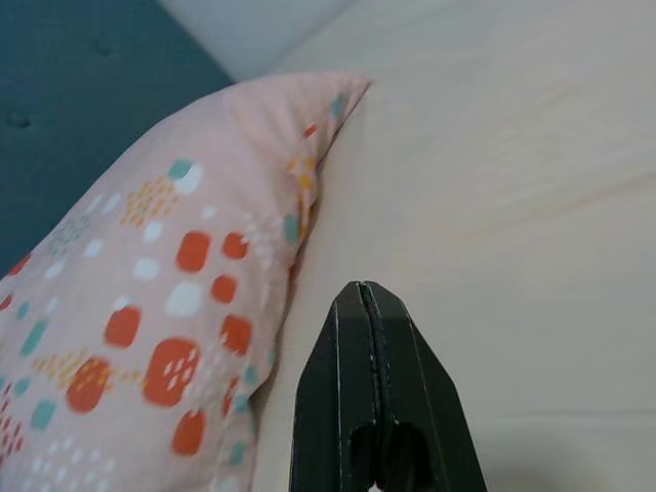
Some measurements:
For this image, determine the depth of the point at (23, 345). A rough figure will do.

32 centimetres

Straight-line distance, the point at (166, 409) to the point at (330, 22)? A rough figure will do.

78 centimetres

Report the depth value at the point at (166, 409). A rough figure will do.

30 centimetres

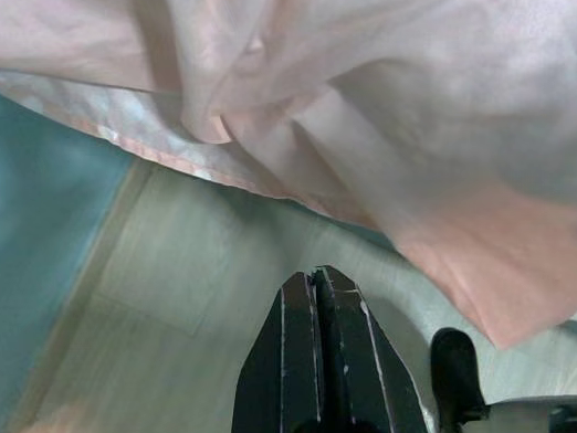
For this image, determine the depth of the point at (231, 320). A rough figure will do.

68 centimetres

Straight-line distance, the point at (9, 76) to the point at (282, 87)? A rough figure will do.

13 centimetres

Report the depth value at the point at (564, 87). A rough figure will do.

18 centimetres

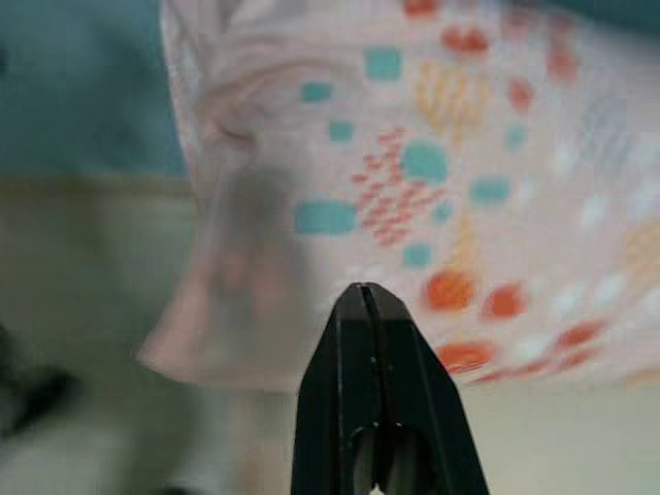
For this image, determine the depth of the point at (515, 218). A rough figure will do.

29 centimetres

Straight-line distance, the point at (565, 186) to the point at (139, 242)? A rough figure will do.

78 centimetres

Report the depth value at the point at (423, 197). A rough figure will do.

27 centimetres

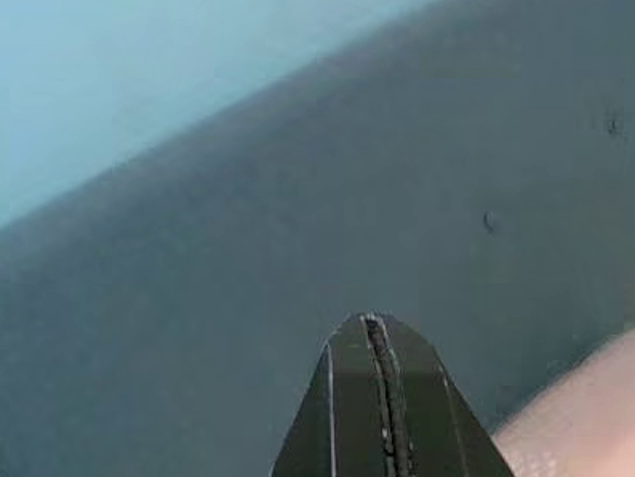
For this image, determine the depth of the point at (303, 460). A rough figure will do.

8 centimetres

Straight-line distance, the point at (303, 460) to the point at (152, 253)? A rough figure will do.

46 centimetres

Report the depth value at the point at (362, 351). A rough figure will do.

9 centimetres

